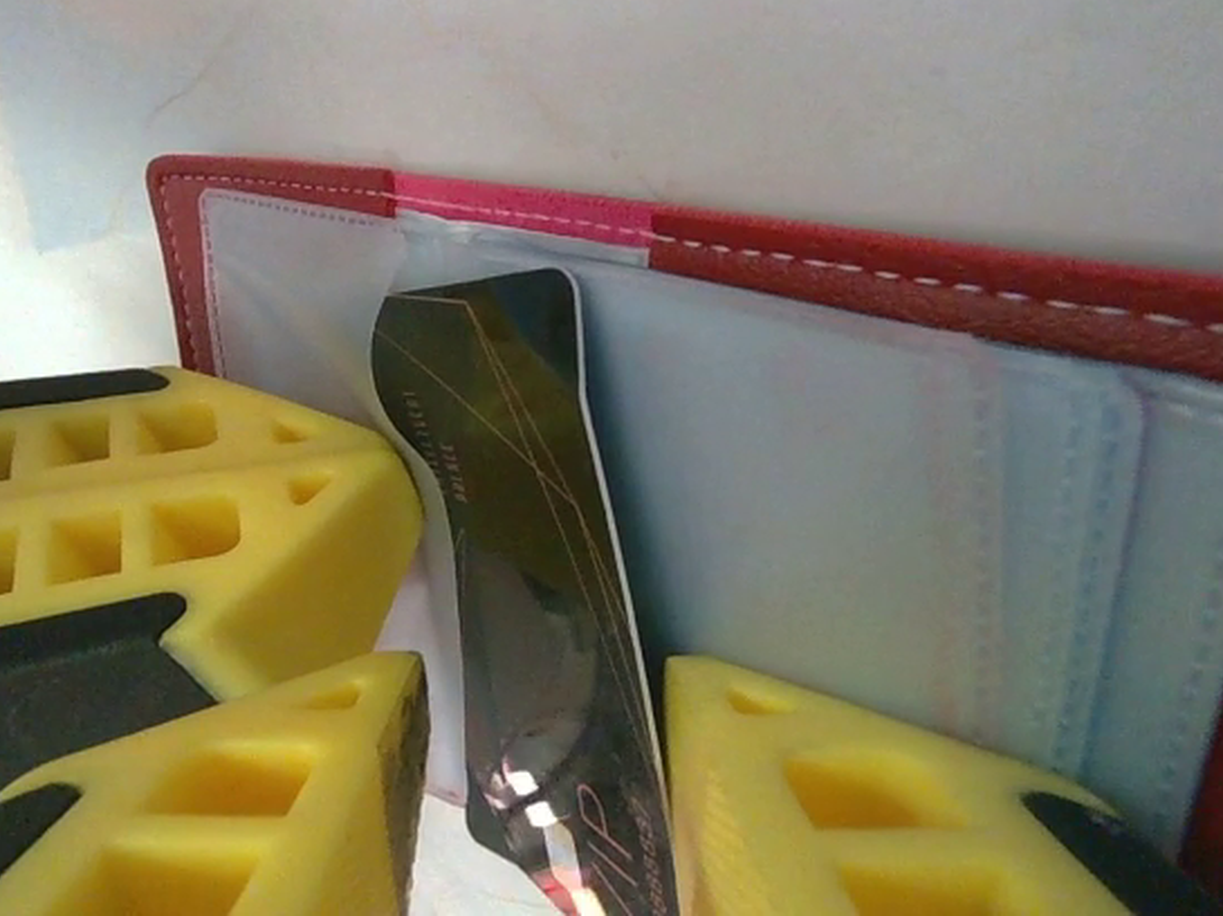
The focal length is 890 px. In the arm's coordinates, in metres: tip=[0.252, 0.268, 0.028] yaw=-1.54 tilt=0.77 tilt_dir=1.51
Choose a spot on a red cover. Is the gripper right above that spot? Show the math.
Red cover: at (1188, 322)
Where the gripper would land: (590, 658)
Error right in the image ≈ 0.043 m
Error up in the image ≈ 0.049 m
Image right, in the arm's axes = (cos(yaw), sin(yaw)) = (cos(-1.54), sin(-1.54)) = (0.031, -1.000)
Image up, in the arm's axes = (-sin(yaw), cos(yaw)) = (1.000, 0.031)
Move = error right × image right + error up × image up = 0.043 × (0.031, -1.000) + 0.049 × (1.000, 0.031) = (0.050, -0.041) m
Target = tip + move = (0.252, 0.268) + (0.050, -0.041) = (0.302, 0.227) m
Length of the move = √(0.050² + (-0.041)²) = 0.065 m
Lined up (within 0.02 m)? 0.065 ≥ 0.02, so no
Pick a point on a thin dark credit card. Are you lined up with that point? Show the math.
Thin dark credit card: at (474, 360)
Where the gripper would land: (590, 658)
Error right in the image ≈ -0.018 m
Error up in the image ≈ 0.031 m
Image right, in the arm's axes = (cos(yaw), sin(yaw)) = (cos(-1.54), sin(-1.54)) = (0.031, -1.000)
Image up, in the arm's axes = (-sin(yaw), cos(yaw)) = (1.000, 0.031)
Move = error right × image right + error up × image up = -0.018 × (0.031, -1.000) + 0.031 × (1.000, 0.031) = (0.030, 0.019) m
Target = tip + move = (0.252, 0.268) + (0.030, 0.019) = (0.282, 0.287) m
Length of the move = √(0.030² + 0.019²) = 0.036 m
Lined up (within 0.02 m)? 0.036 ≥ 0.02, so no
